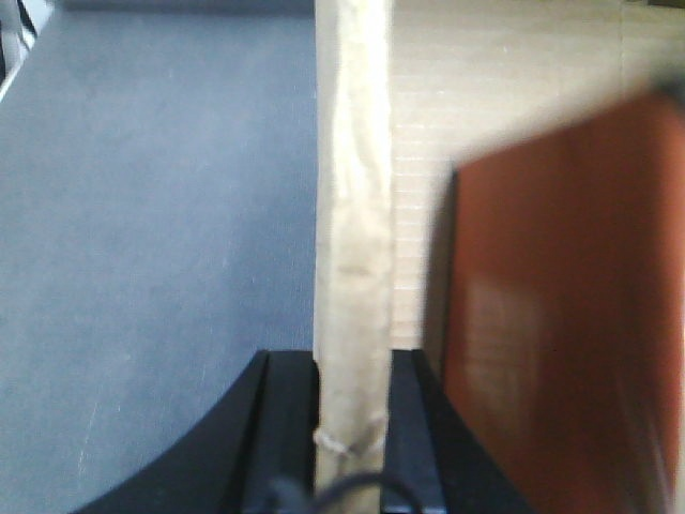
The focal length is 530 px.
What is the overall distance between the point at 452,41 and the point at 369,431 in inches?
9.14

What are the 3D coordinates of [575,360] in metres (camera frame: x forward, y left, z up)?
(0.173, -0.080, -0.042)

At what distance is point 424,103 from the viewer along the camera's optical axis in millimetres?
268

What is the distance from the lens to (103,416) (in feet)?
1.500

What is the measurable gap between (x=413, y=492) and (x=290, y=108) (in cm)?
65.7

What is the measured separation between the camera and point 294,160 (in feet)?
2.116

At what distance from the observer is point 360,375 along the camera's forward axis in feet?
0.278

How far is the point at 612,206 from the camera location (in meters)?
0.154

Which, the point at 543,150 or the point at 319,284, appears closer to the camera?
the point at 319,284

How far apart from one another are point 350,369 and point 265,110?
0.637 meters

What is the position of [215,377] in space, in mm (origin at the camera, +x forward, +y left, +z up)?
(484, 104, -133)

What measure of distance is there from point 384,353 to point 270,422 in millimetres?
22

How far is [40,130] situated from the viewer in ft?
2.162

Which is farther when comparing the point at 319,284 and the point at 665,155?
the point at 665,155

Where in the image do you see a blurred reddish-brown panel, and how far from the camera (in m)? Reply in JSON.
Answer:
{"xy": [567, 322], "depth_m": 0.176}

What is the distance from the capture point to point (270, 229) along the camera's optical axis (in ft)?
1.911

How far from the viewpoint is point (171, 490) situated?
0.066 metres

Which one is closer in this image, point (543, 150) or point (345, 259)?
point (345, 259)
